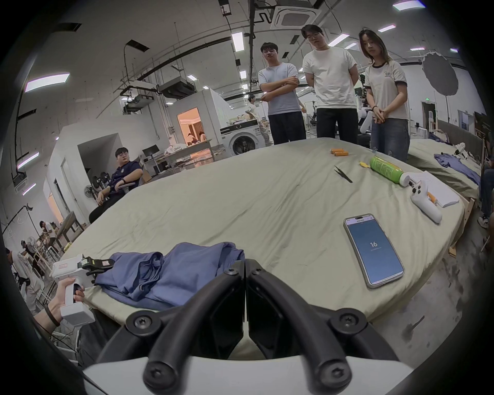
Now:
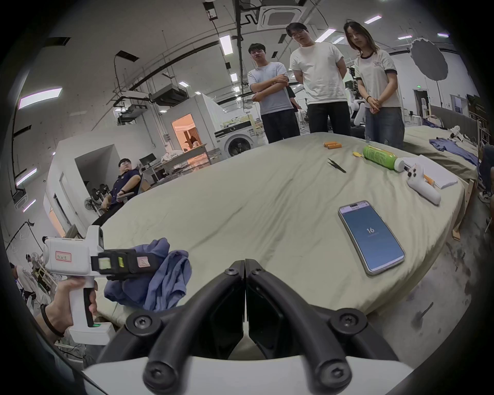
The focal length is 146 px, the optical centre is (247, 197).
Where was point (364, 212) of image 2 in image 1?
[368, 225]
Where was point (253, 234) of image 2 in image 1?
[258, 238]
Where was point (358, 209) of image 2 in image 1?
[363, 222]
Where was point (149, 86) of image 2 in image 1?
[157, 77]
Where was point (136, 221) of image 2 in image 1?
[136, 214]
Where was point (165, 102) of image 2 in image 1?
[172, 94]
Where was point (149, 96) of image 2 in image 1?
[156, 87]
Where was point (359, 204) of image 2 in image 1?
[364, 216]
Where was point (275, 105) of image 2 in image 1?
[284, 106]
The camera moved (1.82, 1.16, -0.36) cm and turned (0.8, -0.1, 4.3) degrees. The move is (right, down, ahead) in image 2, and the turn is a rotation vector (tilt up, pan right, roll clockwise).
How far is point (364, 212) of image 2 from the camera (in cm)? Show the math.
Match in image 1: (368, 225)
Lens distortion: too large to triangulate
Estimated depth: about 22.0 cm
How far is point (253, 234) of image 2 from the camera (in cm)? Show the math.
Match in image 1: (258, 238)
Lens distortion: small
With the camera's turn undone = (258, 238) rotated by (-0.8, 0.1, -4.3) degrees = (261, 239)
Parallax in x = 261 - 253 = 8 px, too small to triangulate
Estimated depth: about 30.1 cm
